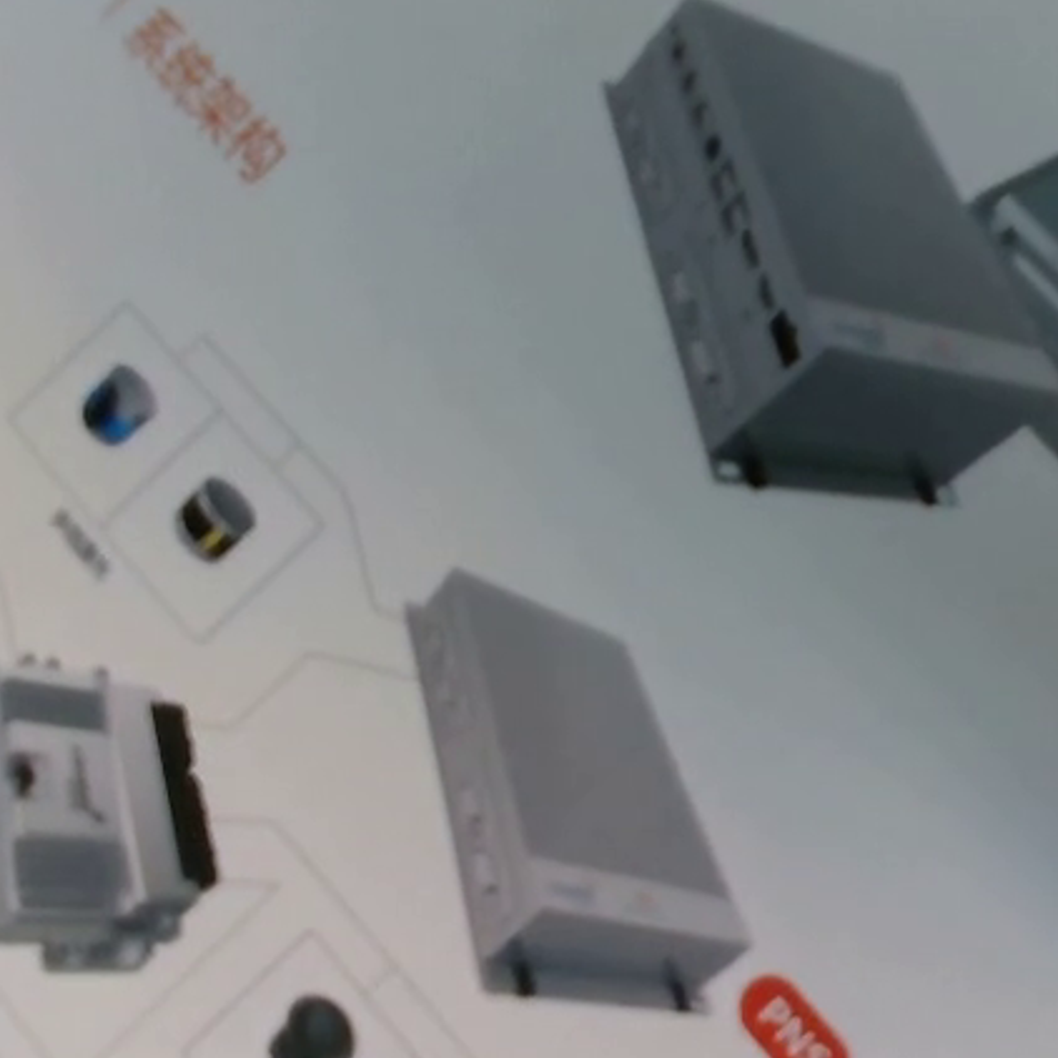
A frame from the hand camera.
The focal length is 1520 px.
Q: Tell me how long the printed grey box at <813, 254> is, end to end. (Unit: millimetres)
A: 53
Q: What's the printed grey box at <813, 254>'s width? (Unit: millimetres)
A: 30
